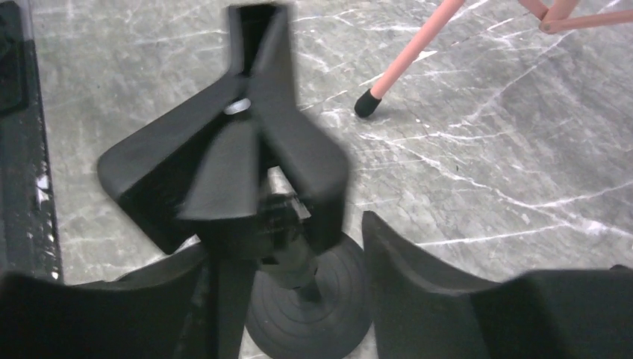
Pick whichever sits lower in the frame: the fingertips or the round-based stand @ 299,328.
the round-based stand @ 299,328
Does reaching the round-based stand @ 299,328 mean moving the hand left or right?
left
